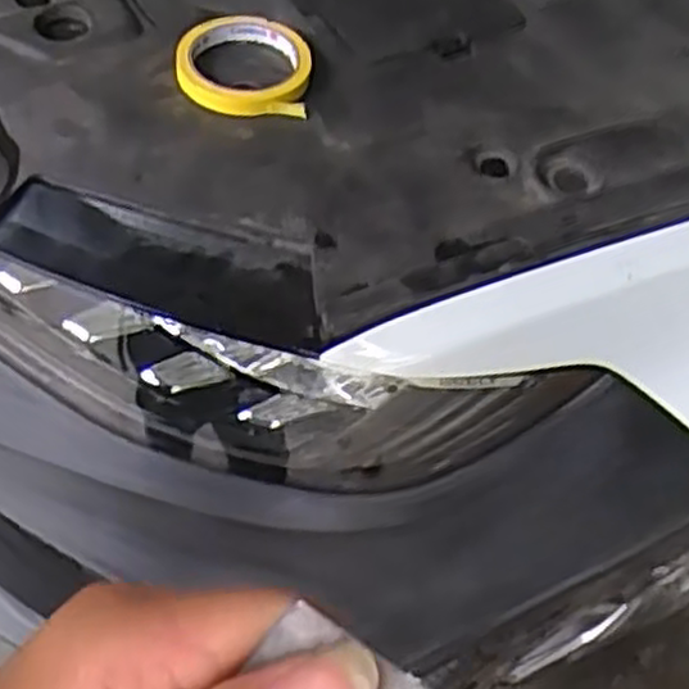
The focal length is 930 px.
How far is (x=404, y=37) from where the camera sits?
2.371 ft

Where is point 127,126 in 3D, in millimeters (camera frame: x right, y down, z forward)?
(-157, -158, 653)

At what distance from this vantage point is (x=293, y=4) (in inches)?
29.70

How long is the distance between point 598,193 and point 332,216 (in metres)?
0.176

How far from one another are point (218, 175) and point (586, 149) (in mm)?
254

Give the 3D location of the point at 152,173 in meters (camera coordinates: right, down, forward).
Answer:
(-0.134, -0.119, 0.628)

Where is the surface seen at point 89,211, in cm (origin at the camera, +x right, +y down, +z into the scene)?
(-17.7, -9.3, 62.4)

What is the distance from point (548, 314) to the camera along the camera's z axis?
56.2 centimetres

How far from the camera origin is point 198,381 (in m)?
0.677

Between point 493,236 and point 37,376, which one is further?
point 37,376

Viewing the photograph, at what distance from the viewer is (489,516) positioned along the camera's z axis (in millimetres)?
672

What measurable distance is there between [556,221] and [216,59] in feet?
0.931

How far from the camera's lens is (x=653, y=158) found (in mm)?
651

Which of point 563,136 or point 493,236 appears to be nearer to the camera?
point 493,236

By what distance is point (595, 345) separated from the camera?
22.97 inches

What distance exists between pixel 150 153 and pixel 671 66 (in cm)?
40.2

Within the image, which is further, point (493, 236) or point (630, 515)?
point (630, 515)

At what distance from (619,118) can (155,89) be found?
0.332 metres

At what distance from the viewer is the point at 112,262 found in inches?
24.08

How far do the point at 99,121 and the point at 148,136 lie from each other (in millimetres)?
41

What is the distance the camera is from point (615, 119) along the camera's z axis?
68.0 centimetres
